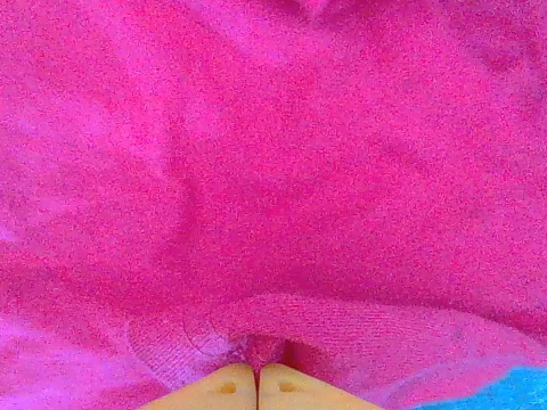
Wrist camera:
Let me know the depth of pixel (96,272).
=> Its depth is about 18.0 cm.
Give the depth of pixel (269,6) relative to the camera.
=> Roughly 17.6 cm from the viewpoint.
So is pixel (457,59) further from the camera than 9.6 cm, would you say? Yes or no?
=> yes
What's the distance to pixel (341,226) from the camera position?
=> Around 19.3 cm.
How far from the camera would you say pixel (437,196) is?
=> About 19.6 cm.
